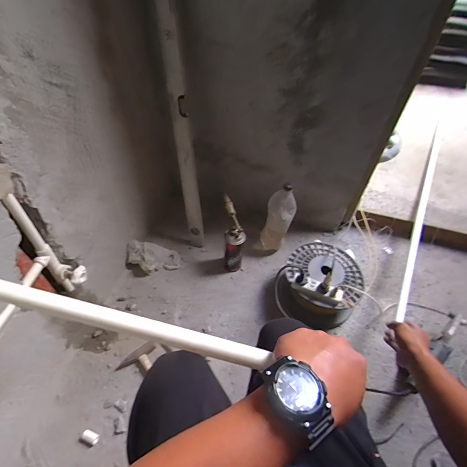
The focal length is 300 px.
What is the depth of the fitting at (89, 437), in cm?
75.4
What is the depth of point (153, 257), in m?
1.023
